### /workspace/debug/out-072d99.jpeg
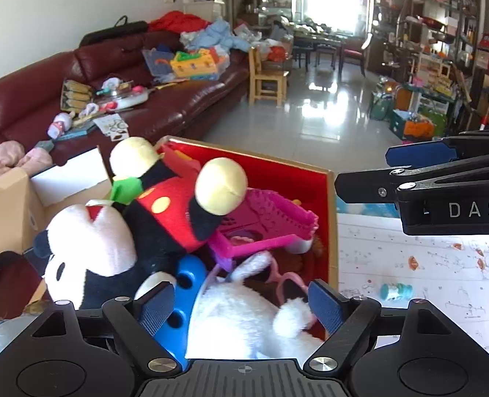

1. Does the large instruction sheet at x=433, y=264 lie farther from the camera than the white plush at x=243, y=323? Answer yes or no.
Yes.
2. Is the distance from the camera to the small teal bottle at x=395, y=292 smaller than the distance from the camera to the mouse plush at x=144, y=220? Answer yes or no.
No.
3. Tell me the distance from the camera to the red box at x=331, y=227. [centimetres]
31.5 centimeters.
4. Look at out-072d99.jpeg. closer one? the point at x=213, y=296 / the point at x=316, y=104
The point at x=213, y=296.
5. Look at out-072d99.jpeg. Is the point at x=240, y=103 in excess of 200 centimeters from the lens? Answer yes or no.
Yes.
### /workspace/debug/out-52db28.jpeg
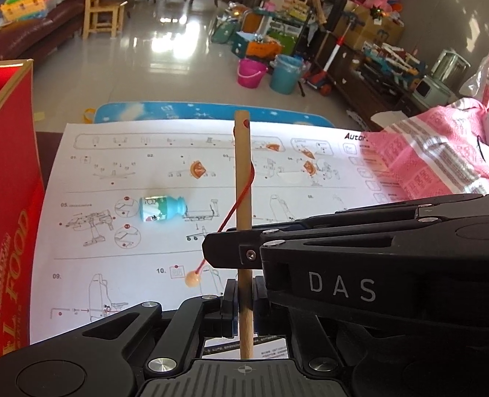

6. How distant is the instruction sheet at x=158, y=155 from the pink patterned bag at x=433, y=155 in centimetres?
52.9 centimeters.
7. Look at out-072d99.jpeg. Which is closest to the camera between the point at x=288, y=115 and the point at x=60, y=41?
The point at x=60, y=41.
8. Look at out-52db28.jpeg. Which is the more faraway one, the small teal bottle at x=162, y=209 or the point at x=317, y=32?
The point at x=317, y=32.
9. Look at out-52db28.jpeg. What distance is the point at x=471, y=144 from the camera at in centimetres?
42.8 centimeters.
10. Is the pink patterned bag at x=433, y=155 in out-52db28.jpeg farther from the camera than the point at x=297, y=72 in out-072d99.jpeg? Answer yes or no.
No.
